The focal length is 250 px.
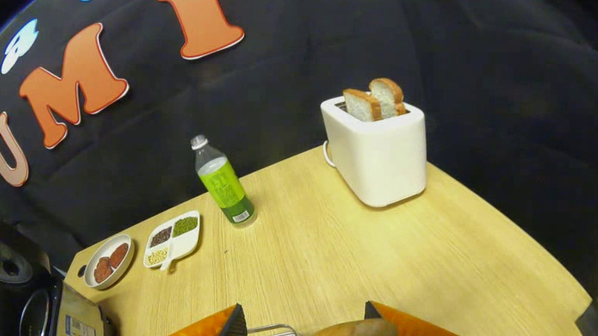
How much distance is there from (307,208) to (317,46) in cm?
46.4

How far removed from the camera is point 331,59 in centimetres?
60.0

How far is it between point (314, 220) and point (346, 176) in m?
0.109

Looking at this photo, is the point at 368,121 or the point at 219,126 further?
the point at 219,126

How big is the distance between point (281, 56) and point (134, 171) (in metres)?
0.537

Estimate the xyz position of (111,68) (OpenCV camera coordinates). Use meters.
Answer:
(-0.481, -0.319, 0.454)

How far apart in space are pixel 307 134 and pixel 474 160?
507 mm

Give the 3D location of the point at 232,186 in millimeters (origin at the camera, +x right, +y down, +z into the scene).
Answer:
(-118, 35, 426)

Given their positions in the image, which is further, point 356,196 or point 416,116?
point 356,196

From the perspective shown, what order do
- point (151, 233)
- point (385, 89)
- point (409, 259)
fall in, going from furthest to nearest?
point (151, 233), point (385, 89), point (409, 259)

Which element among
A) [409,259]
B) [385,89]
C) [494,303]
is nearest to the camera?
[494,303]

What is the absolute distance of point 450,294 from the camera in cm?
20.9

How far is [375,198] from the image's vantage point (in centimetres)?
36.5

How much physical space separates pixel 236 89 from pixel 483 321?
689 millimetres

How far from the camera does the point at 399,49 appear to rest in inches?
24.01

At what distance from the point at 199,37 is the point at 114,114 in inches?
12.46

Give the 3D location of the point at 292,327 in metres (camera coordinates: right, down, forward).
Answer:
(-0.008, 0.214, 0.239)

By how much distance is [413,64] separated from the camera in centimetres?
64.0

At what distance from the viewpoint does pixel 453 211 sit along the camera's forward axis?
323mm

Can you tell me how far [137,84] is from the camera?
505 mm

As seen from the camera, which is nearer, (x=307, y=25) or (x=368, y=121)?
(x=368, y=121)

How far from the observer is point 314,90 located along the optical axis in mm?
631

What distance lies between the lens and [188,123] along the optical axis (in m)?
0.591
